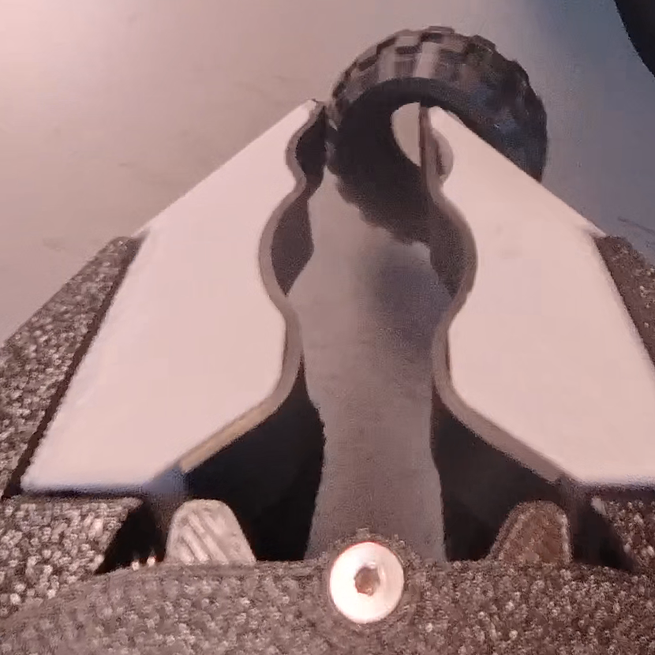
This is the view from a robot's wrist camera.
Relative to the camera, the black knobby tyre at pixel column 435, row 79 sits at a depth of 12.3 centimeters.
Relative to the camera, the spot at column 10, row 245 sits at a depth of 16.8 centimeters.
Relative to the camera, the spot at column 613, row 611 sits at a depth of 5.5 centimeters.
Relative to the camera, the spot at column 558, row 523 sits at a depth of 6.4 centimeters.
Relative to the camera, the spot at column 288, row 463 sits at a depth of 8.0 centimeters.
